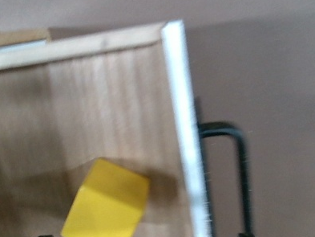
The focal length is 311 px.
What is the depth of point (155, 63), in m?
0.205
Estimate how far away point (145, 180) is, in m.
0.227
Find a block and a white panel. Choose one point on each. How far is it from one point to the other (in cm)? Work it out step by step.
Block: pixel (107, 207), depth ≈ 19.4 cm
White panel: pixel (189, 189), depth ≈ 18.4 cm
Difference across the image ≈ 5.3 cm
Depth difference = 19.4 - 18.4 = 1.0 cm
Total distance = √(difference across the image² + depth difference²) = √(5.3² + 1.0²) = 5.4 cm
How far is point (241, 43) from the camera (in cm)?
33.5
